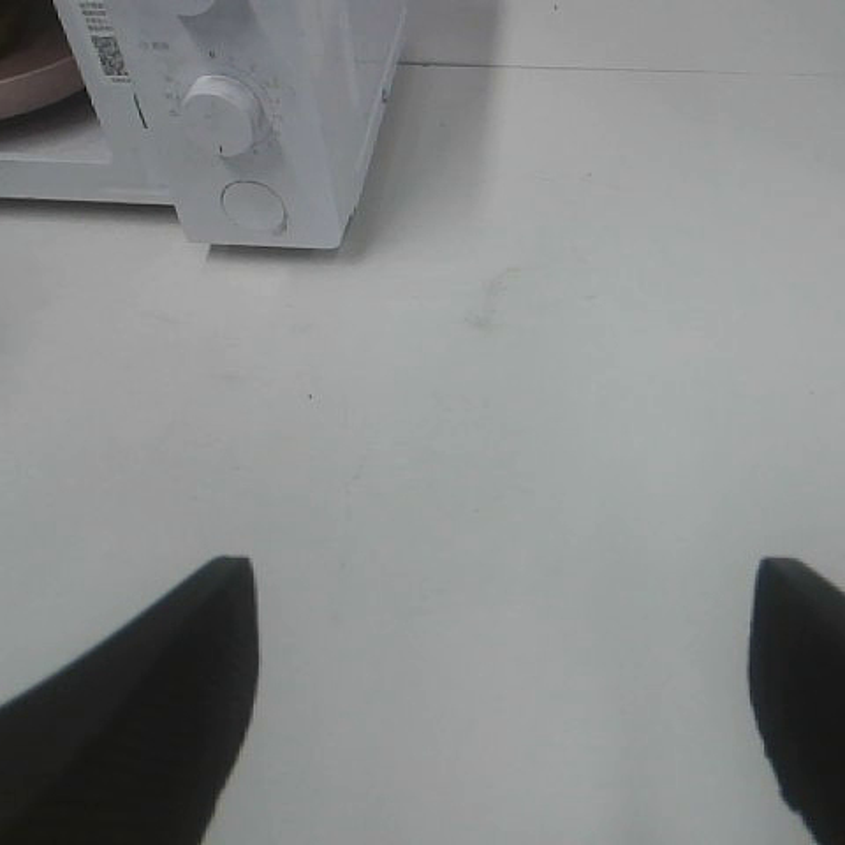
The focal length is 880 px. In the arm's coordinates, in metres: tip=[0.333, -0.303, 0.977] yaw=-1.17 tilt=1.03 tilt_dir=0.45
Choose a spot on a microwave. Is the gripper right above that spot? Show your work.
Microwave: pixel (296, 106)
Where the gripper would land: below the image
Offset right in the image ~ -0.113 m
Offset up in the image ~ 0.342 m
Image right, in the arm's axes = (cos(yaw), sin(yaw)) = (cos(-1.17), sin(-1.17)) = (0.390, -0.921)
Image up, in the arm's axes = (-sin(yaw), cos(yaw)) = (0.921, 0.390)
Move = offset right * image right + offset up * image up = -0.113 * (0.390, -0.921) + 0.342 * (0.921, 0.390) = (0.271, 0.237) m
New position = tip + move = (0.333, -0.303) + (0.271, 0.237) = (0.604, -0.066) m
Length of the move = sqrt(0.271**2 + 0.237**2) = 0.360 m
Lined up (within 0.02 m)? 0.360 >= 0.02, so no
